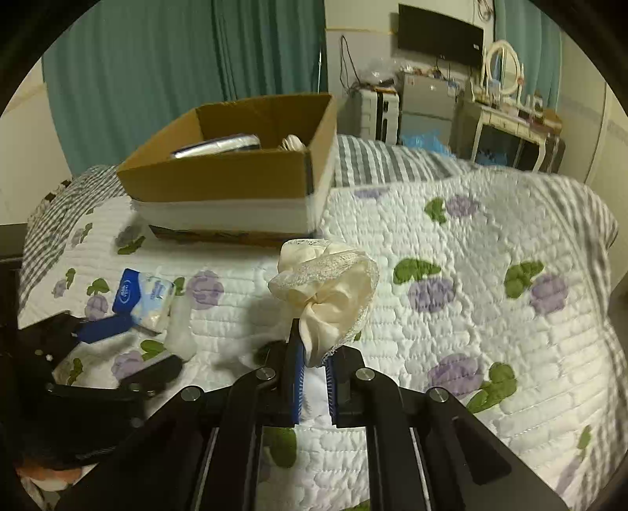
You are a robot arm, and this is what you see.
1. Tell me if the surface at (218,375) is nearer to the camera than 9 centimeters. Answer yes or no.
No.
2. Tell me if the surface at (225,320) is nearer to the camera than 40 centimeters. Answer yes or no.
Yes.
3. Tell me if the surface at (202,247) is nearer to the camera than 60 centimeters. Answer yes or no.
Yes.
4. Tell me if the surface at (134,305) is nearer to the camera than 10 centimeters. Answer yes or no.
No.
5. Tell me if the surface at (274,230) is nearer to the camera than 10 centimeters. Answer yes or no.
No.
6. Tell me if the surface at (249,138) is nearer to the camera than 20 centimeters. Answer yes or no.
No.
